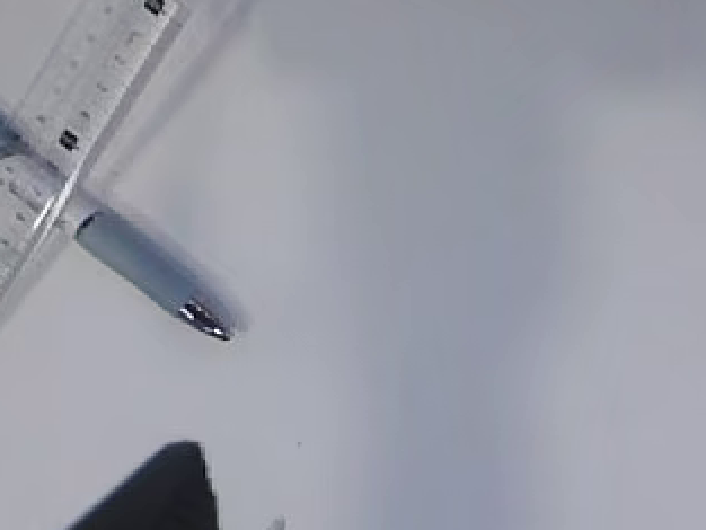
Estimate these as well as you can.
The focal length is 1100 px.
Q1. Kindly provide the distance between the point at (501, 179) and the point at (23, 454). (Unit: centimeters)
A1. I get 17.7 centimeters.

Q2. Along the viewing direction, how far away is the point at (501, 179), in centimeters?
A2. Estimated at 32.4 centimeters.

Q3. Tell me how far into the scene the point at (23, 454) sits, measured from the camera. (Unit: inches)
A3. I'd say 14.7 inches.

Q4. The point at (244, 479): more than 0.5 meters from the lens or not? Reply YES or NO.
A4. NO

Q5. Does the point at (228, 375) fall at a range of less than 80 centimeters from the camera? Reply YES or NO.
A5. YES

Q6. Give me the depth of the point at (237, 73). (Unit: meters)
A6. Maybe 0.342 meters.

